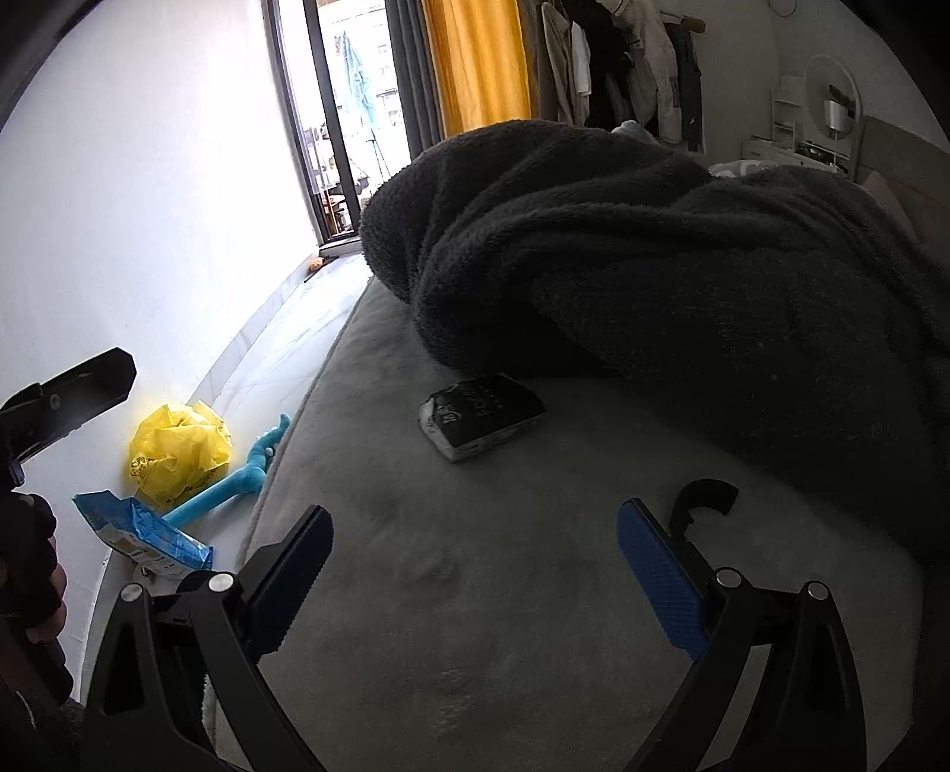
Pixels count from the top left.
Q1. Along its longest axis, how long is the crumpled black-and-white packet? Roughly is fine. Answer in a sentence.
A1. The maximum extent of the crumpled black-and-white packet is roughly 76 millimeters.

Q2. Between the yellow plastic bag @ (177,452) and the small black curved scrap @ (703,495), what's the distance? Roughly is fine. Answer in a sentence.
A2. The estimated distance from the small black curved scrap to the yellow plastic bag is 1087 millimeters.

